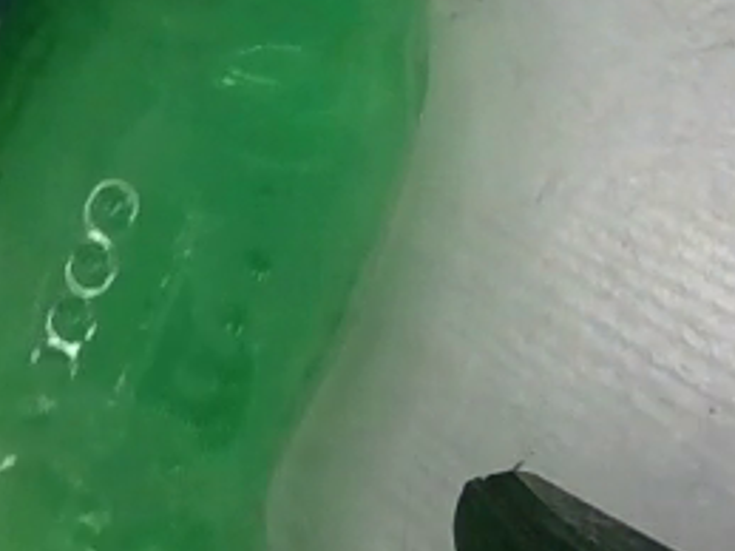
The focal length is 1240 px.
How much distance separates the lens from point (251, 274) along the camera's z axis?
0.156 metres

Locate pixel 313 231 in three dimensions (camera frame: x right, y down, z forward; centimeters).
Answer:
(-0.8, -0.6, 16.4)

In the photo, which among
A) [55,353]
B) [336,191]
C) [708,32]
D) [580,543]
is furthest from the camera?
[708,32]

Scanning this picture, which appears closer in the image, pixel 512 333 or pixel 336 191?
pixel 336 191

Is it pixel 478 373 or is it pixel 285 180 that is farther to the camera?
pixel 478 373

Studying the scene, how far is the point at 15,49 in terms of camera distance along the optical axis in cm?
16.0

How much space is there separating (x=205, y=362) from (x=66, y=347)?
0.017 m

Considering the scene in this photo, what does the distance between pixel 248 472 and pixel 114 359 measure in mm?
25

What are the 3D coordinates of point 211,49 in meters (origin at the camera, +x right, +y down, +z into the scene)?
(-0.020, -0.029, 0.159)

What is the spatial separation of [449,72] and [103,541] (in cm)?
9.5

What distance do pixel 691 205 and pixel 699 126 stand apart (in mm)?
11

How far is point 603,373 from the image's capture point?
0.184m

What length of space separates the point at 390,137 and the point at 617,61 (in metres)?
0.038

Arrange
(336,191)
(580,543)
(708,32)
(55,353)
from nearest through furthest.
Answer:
1. (580,543)
2. (55,353)
3. (336,191)
4. (708,32)

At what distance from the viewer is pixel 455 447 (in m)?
0.188

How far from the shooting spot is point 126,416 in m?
0.143

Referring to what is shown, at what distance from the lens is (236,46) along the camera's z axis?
16.0cm

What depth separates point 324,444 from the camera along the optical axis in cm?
19.3

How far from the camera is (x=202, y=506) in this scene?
0.149m

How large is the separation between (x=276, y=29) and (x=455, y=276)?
0.050 m

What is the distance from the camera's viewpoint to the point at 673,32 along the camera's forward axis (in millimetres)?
189

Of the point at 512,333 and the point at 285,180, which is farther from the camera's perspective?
the point at 512,333

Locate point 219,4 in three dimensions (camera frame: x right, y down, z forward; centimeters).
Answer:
(-1.9, -3.5, 16.1)
